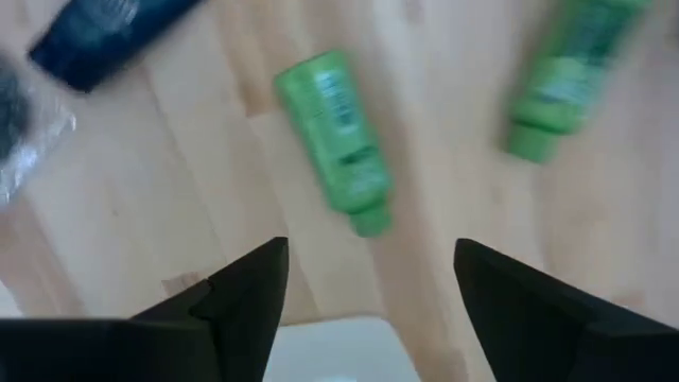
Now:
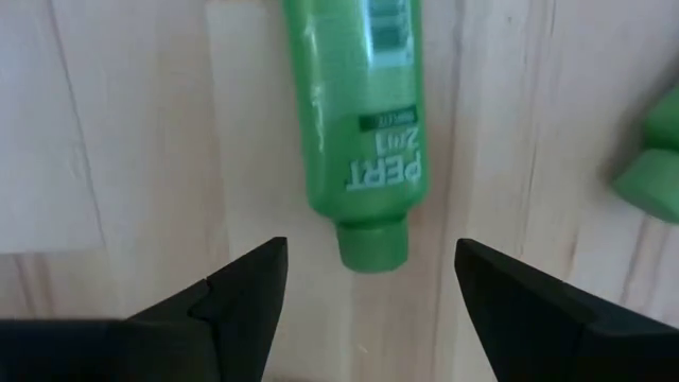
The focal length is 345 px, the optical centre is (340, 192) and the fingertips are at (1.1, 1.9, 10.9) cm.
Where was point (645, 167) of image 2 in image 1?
[522, 139]
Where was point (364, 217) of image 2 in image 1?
[361, 207]
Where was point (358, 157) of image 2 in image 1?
[346, 178]
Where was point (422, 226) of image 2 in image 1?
[396, 199]
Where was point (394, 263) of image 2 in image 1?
[386, 227]
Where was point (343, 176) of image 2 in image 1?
[342, 189]
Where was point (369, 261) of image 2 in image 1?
[371, 230]
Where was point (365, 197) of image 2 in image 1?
[358, 197]
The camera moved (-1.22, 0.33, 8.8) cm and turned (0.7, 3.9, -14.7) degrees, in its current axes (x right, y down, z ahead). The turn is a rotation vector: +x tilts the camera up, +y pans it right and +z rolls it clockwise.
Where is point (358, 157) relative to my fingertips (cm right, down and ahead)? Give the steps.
Match in image 1: (346, 178)
Lens distortion: small
Without the rotation = (346, 178) rotated by (-0.7, -3.9, 14.7) degrees = (326, 181)
Shift in x = 326 - 358 = -32 px
Pixels from centre = 326 - 340 = -14 px
Depth = (focal length * move right - pixels from centre * move ahead) / shift = (345 * (-1.22) - (-14) * 8.8) / (-32) = (-420.9 - (-123.2)) / (-32) = -297.7 / (-32) = 9.3 cm
Right of the camera = (x - centre x) * depth / focal length = (358 - 340) * 9.3 / 345 = 0.5 cm
Down from the camera = (y - centre y) * depth / focal length = (157 - 192) * 9.3 / 345 = -0.9 cm
From the fingertips = (right, down, depth) - fingertips = (0.5, -0.9, 9.3) - (1.1, 1.9, 10.9) = (-0.6, -2.8, -1.6) cm
Would the fingertips close on that exact spot? no
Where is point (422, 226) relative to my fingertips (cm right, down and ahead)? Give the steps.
Match in image 1: (396, 199)
Lens distortion: small
Without the rotation = (396, 199) rotated by (-0.7, -3.9, 14.7) degrees = (368, 214)
Shift in x = 368 - 422 = -54 px
Pixels from centre = 368 - 340 = 28 px
Depth = (focal length * move right - pixels from centre * move ahead) / shift = (345 * (-1.22) - 28 * 8.8) / (-54) = (-420.9 - 246.4) / (-54) = -667.3 / (-54) = 12.4 cm
Right of the camera = (x - centre x) * depth / focal length = (422 - 340) * 12.4 / 345 = 2.9 cm
Down from the camera = (y - centre y) * depth / focal length = (226 - 192) * 12.4 / 345 = 1.2 cm
From the fingertips = (right, down, depth) - fingertips = (2.9, 1.2, 12.4) - (1.1, 1.9, 10.9) = (1.8, -0.7, 1.5) cm
Would the fingertips close on that exact spot? no
